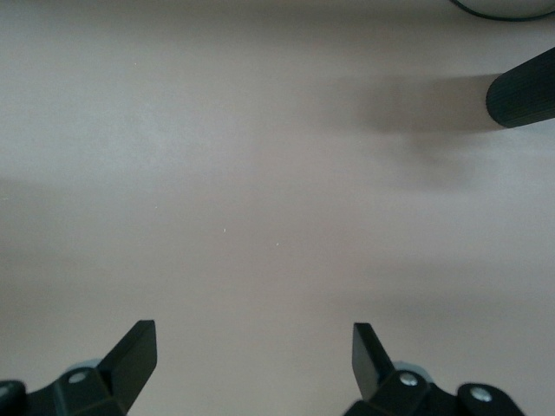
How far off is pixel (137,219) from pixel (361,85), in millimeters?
approximately 463 millimeters
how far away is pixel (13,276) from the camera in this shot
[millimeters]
approximately 619 millimeters
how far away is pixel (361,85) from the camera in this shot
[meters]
approximately 0.580 meters
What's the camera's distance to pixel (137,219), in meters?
approximately 0.606 meters
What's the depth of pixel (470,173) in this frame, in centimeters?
approximately 58.7 centimeters
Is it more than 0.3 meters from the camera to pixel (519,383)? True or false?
true
